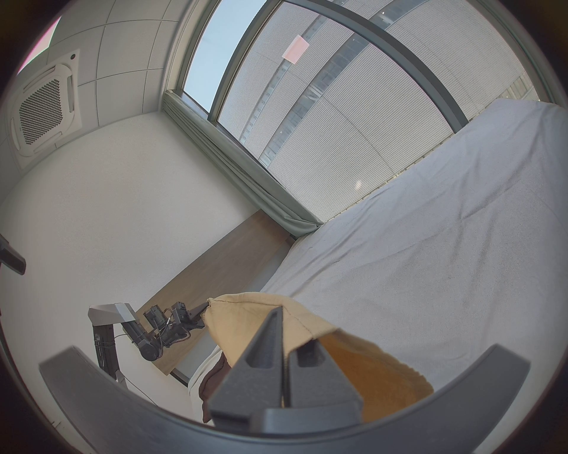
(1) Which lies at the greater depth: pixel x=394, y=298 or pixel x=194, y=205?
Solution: Pixel x=194, y=205.
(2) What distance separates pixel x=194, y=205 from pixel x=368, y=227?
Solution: Approximately 129.2 cm.
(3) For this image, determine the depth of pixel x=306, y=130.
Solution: Approximately 106.6 cm.
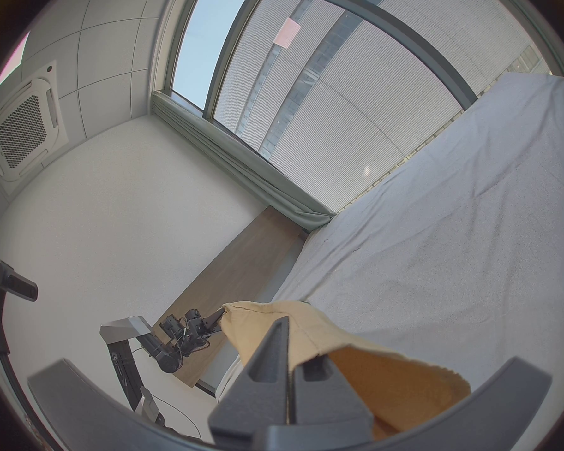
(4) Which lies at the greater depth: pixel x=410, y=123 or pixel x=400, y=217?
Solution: Pixel x=410, y=123.
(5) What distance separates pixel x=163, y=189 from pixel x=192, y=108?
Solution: Approximately 100.6 cm.
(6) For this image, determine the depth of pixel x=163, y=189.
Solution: Approximately 121.6 cm.
